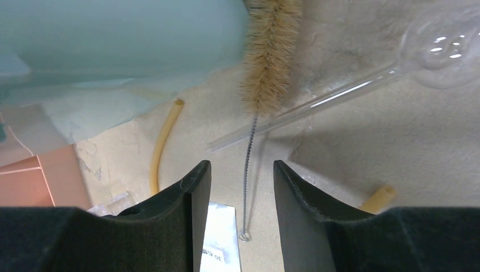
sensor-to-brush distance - 0.127 m.
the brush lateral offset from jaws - 0.018 m to the right.
